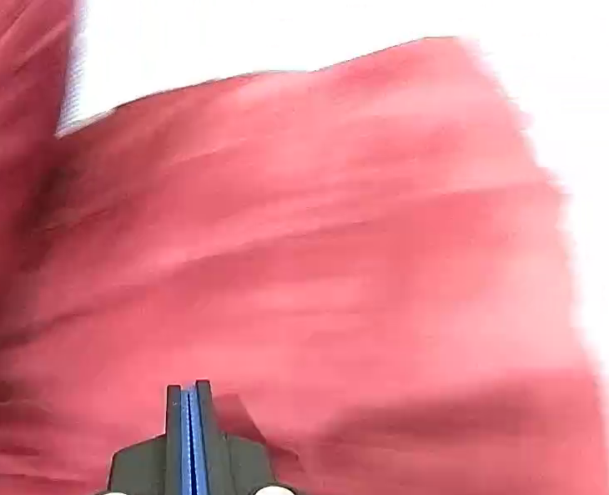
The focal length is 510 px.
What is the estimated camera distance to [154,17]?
0.419m

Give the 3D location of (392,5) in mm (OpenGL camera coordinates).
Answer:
(68, 164, -326)

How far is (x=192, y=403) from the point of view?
0.110 m

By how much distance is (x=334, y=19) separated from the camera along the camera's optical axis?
33.8 centimetres

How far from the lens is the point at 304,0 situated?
0.356 meters

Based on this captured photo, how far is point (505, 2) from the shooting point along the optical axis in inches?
11.65

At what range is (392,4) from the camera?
327 mm

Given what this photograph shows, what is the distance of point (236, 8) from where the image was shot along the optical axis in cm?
37.8

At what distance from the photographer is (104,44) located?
17.21 inches

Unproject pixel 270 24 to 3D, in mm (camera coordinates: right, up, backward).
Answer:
(-18, 164, -357)

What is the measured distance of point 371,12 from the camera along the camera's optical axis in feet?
1.079

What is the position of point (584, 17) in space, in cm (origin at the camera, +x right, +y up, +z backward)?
(18.4, 14.0, -26.6)
